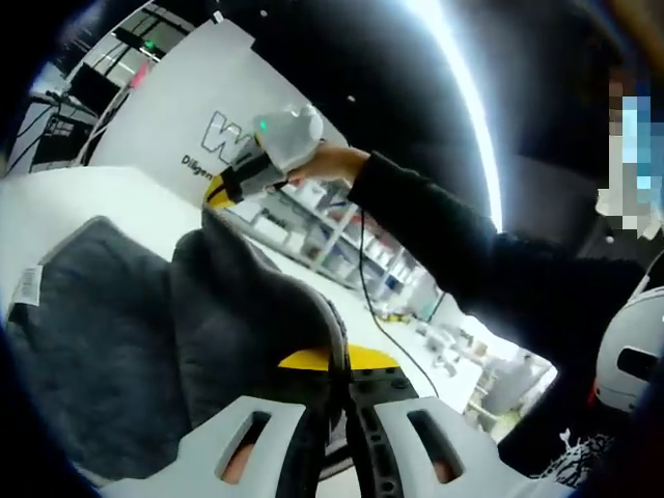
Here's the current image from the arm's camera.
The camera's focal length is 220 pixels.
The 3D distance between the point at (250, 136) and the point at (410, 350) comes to 2.765 meters.
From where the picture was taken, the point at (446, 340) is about 1.030 meters away.
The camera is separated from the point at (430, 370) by 0.600 meters.
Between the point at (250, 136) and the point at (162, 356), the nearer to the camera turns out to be the point at (162, 356).
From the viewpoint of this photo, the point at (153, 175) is 1.750 meters away.
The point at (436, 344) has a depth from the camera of 1.040 meters.
